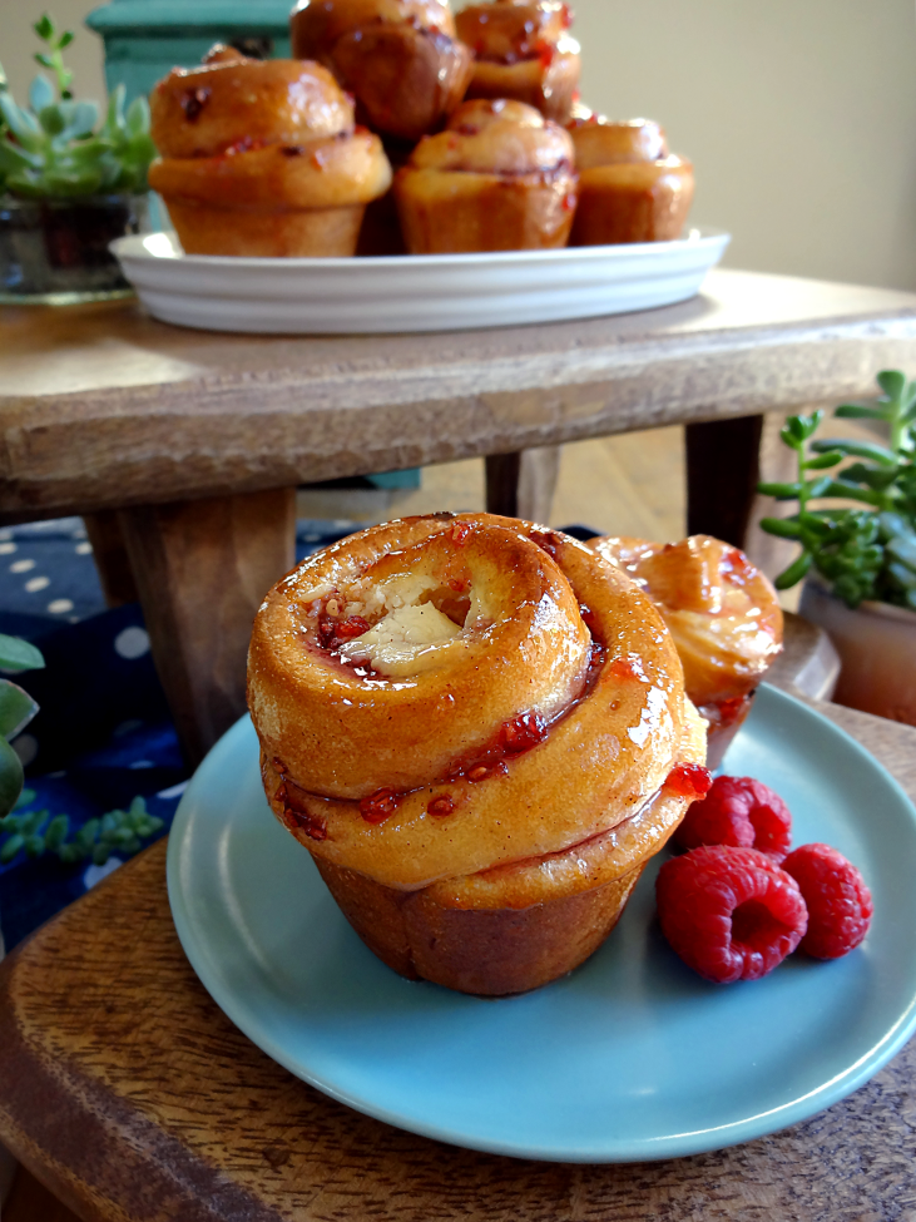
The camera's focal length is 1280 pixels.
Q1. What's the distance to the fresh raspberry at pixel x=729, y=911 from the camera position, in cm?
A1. ~20.8cm

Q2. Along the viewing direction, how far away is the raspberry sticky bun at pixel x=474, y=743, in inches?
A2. ~7.6in

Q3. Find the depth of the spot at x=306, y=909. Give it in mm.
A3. ~223mm

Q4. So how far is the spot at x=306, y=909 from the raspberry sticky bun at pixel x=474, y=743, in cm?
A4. ~5.3cm

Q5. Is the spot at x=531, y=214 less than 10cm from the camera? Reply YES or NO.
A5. NO

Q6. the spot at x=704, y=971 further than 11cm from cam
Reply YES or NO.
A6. YES

